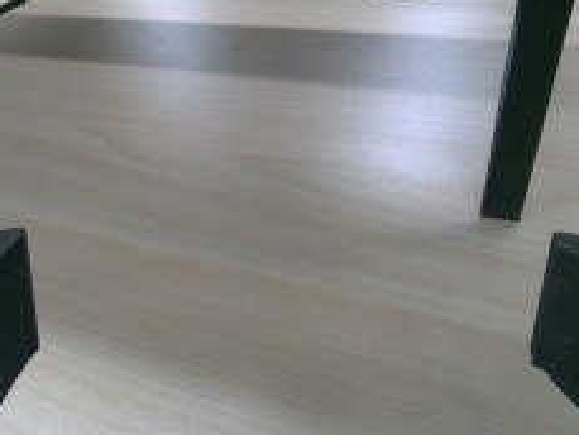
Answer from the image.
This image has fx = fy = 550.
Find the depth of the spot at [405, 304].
23.3 centimeters.
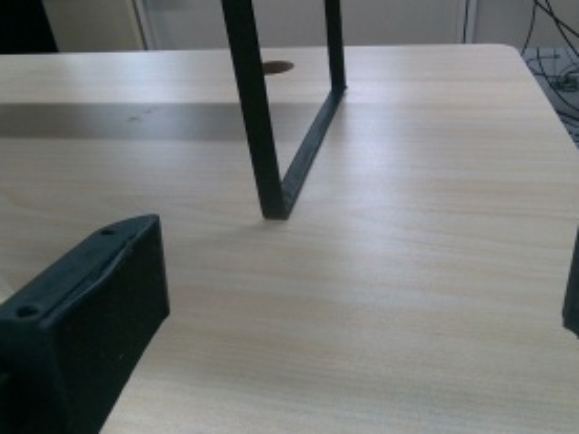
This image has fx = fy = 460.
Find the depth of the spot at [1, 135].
48.4 centimeters.
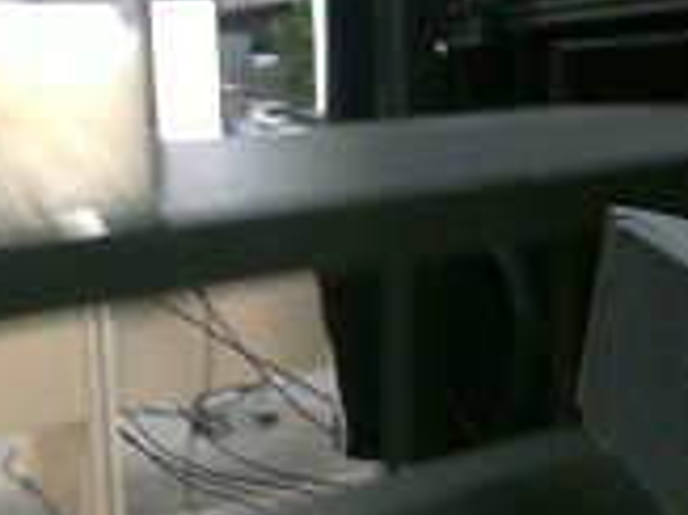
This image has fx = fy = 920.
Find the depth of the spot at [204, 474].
217.7 centimeters.
